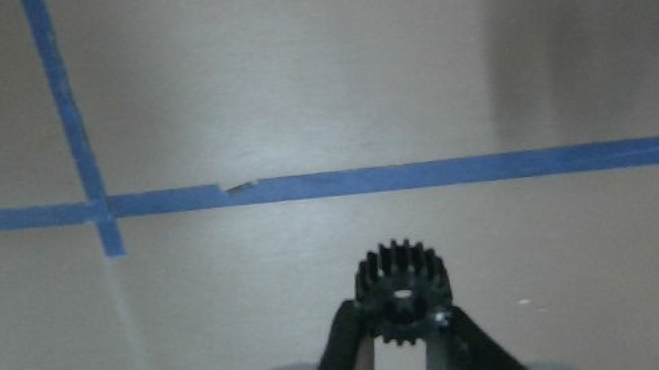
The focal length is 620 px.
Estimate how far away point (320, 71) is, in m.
0.22
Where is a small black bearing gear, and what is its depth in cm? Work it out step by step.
Position in the image: (401, 280)
Endpoints: (391, 241), (414, 342)
Size in the image = √((414 - 391)² + (342 - 241)²) = 104 px
Real size ≈ 2.4 cm
Depth = focal length × real size / size in the image = 620 × 2.4 / 104 = 14.3 cm
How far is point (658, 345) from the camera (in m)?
0.23
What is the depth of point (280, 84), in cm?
22.4
